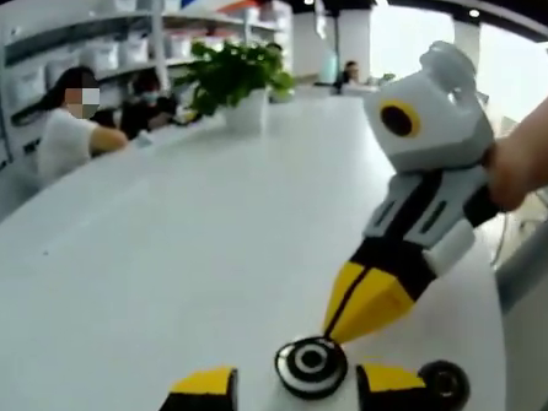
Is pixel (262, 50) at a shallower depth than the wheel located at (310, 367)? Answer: no
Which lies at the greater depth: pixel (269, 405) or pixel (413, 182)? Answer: pixel (413, 182)
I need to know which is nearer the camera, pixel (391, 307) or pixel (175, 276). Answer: pixel (391, 307)
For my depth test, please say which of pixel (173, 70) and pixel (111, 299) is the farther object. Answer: pixel (173, 70)
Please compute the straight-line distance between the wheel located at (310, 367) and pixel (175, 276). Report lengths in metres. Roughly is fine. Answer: 0.17
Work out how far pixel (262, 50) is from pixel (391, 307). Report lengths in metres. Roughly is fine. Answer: 0.76
